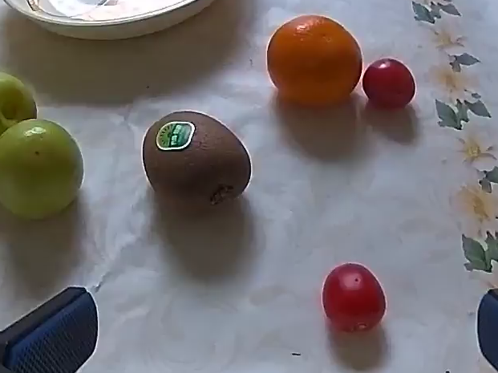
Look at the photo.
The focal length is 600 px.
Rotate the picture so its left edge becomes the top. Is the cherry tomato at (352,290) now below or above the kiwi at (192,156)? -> below
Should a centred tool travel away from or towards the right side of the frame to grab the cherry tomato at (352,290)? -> towards
